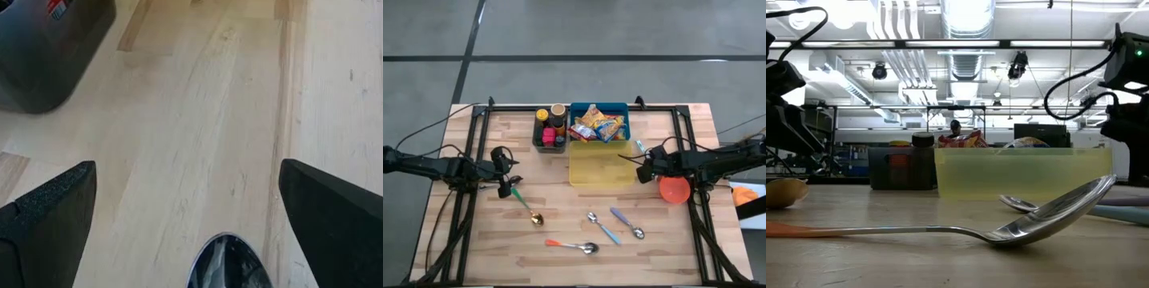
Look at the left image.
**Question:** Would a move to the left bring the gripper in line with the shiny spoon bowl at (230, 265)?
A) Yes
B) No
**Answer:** B)

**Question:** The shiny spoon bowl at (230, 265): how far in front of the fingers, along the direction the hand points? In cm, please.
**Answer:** 0.5 cm

